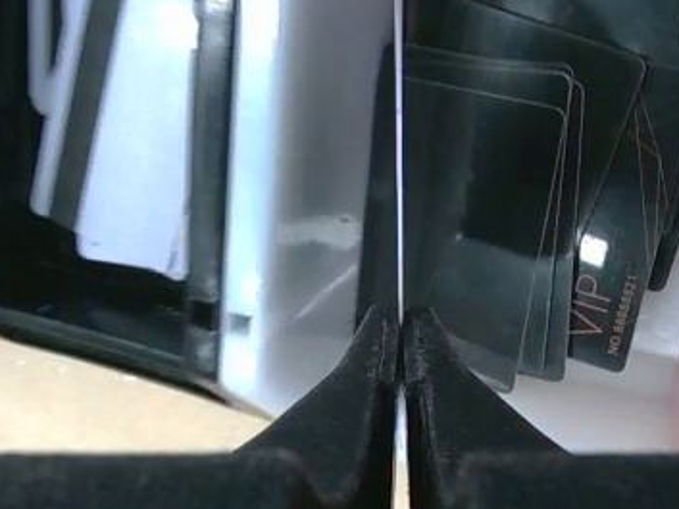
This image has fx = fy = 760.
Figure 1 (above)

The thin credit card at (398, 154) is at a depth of eight inches.
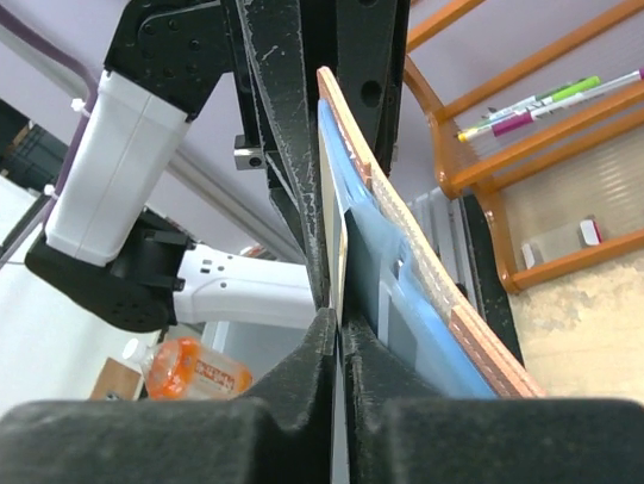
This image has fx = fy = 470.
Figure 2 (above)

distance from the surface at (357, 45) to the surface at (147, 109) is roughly seven inches
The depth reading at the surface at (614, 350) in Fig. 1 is eight inches.
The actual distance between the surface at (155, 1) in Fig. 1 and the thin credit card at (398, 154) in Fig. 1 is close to three inches.
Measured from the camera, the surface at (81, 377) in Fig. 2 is ninety-eight inches away.
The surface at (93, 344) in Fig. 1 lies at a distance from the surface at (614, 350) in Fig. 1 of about six inches.
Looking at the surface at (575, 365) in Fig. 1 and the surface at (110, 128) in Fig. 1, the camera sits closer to the surface at (575, 365) in Fig. 1.
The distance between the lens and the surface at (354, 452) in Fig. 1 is three inches.
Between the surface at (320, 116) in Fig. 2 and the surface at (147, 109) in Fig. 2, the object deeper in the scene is the surface at (147, 109) in Fig. 2.
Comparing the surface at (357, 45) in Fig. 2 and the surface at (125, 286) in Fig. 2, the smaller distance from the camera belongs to the surface at (357, 45) in Fig. 2.
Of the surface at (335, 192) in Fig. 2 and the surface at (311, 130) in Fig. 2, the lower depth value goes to the surface at (335, 192) in Fig. 2.
